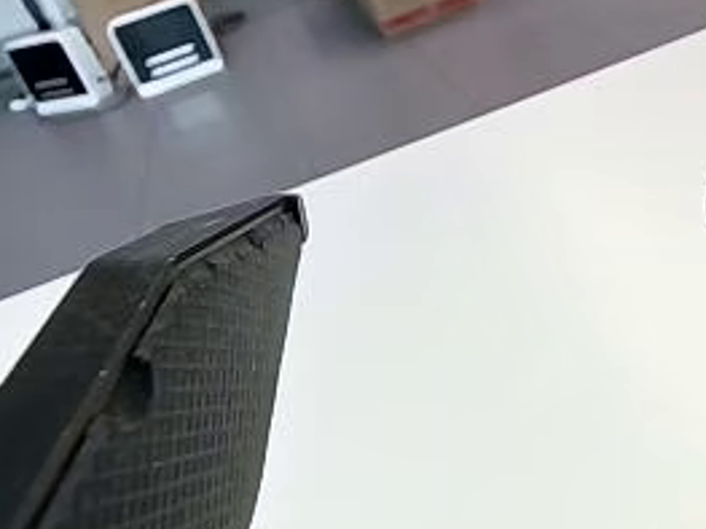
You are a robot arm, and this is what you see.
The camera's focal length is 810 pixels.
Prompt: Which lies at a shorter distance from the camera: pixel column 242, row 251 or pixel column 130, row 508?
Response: Pixel column 130, row 508.

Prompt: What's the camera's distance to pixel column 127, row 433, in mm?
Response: 66 millimeters.

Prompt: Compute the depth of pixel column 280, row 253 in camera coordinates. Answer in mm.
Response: 101 millimeters.

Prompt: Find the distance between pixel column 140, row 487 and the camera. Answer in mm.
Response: 68 millimeters.

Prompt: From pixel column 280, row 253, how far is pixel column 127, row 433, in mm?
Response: 39 millimeters.

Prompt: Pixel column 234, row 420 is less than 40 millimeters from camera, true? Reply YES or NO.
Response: NO.

